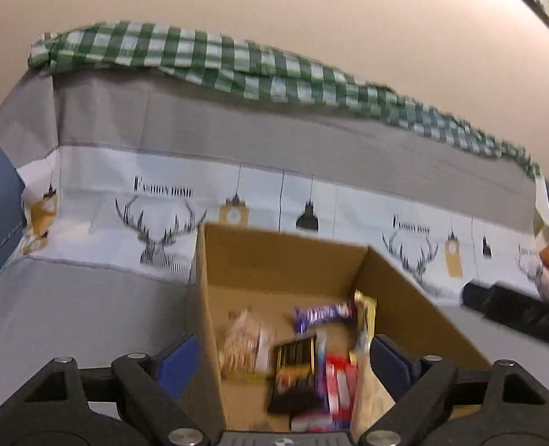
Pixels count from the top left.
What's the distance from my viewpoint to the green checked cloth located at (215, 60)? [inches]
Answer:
25.5
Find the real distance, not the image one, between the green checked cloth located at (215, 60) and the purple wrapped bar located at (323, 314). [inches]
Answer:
21.5
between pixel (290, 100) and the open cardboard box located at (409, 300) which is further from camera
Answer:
pixel (290, 100)
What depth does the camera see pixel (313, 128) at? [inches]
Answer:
29.4
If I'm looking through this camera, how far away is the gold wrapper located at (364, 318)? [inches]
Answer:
17.7
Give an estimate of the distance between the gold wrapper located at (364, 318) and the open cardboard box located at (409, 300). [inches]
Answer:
2.7
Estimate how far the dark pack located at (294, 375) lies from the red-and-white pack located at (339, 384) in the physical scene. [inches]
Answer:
2.3
